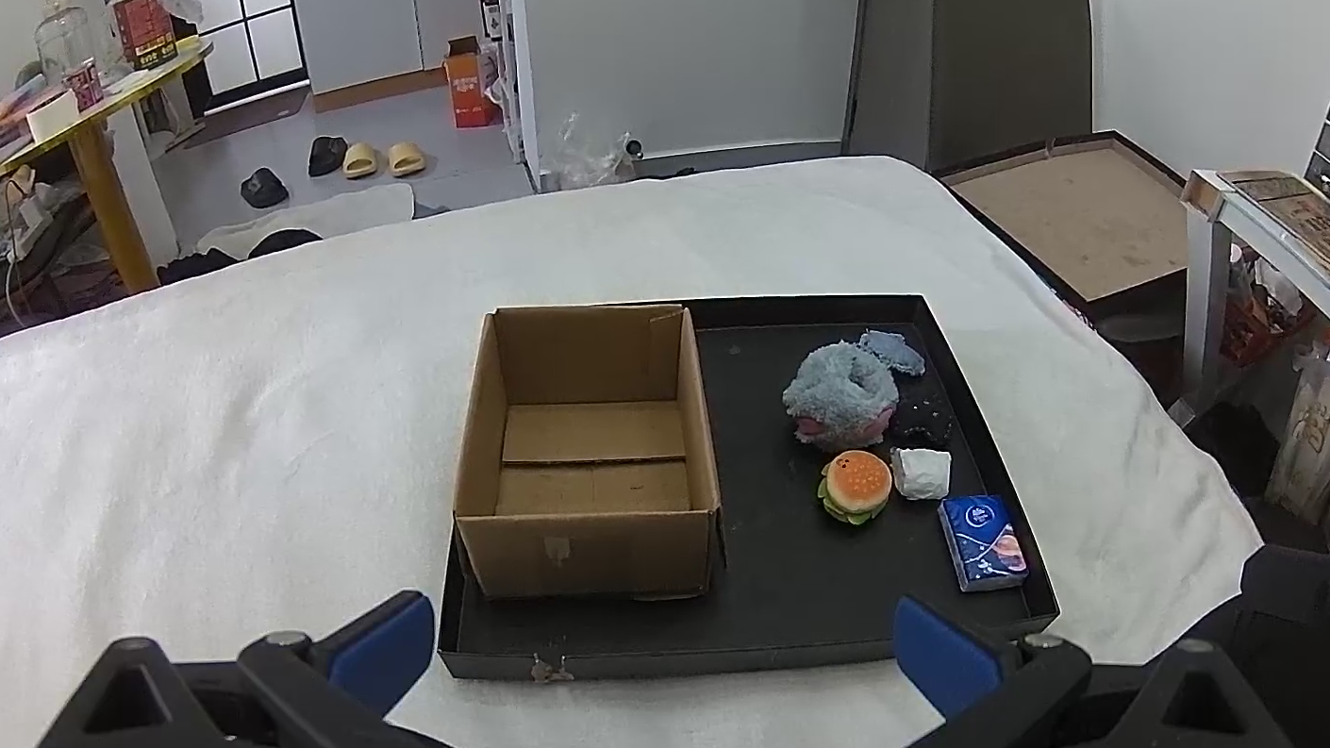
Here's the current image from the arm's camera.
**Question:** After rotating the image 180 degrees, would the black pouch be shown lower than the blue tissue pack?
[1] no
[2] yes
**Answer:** 2

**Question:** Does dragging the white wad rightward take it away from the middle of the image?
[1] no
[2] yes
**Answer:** 2

